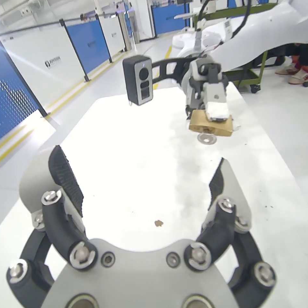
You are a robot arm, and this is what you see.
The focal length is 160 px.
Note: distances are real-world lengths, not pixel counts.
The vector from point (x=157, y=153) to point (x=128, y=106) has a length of 309 mm.
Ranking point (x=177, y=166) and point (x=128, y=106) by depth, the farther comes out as point (x=128, y=106).
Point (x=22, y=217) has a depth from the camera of 309 mm.
